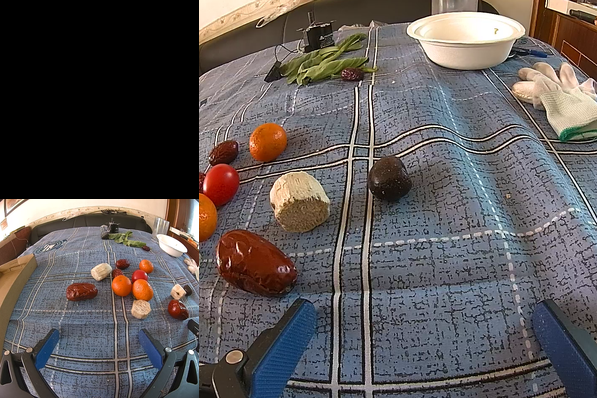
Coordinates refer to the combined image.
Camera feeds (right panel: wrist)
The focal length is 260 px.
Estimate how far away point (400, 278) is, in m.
0.12
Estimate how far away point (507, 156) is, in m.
0.17
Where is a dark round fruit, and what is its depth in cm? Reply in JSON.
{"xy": [389, 184], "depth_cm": 14.2}
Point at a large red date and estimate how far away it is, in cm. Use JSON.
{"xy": [254, 263], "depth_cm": 10.2}
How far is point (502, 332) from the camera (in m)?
0.10
